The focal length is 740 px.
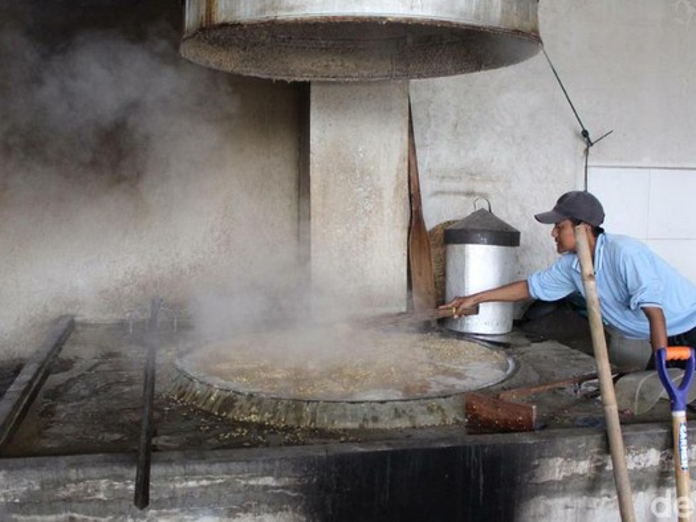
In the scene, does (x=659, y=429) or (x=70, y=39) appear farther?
(x=70, y=39)

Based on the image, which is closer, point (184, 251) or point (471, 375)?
point (471, 375)

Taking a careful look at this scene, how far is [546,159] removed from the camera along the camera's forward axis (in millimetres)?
5048

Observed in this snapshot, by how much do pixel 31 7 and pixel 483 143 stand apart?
2.90m

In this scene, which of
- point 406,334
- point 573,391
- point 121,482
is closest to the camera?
point 121,482

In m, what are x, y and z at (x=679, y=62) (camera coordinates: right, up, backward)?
(2.32, 1.39, -5.21)

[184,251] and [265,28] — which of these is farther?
[184,251]

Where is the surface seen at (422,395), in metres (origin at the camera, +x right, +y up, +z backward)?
(0.29, -0.53, -2.92)

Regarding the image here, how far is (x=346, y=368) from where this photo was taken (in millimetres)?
3285

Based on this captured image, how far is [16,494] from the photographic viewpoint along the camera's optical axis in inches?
90.7

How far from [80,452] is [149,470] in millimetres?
367

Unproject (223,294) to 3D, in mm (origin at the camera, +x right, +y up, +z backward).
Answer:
(-813, -221, -4843)

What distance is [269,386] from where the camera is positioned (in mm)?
3025

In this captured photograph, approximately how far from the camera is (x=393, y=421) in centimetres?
277

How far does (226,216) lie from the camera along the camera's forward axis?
4.80 meters

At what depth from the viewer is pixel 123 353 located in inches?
153

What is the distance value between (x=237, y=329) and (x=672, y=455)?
2.49m

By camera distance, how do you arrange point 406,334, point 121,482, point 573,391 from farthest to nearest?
point 406,334
point 573,391
point 121,482

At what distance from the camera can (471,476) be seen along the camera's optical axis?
2.55 meters

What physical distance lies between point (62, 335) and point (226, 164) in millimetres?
1463

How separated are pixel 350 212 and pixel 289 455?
2036 mm

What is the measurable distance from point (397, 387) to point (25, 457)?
140cm

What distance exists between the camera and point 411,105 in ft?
15.6
